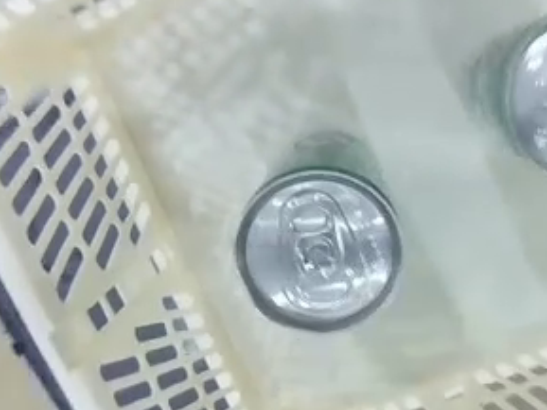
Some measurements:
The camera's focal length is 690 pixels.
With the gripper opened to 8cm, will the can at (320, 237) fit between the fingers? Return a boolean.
True

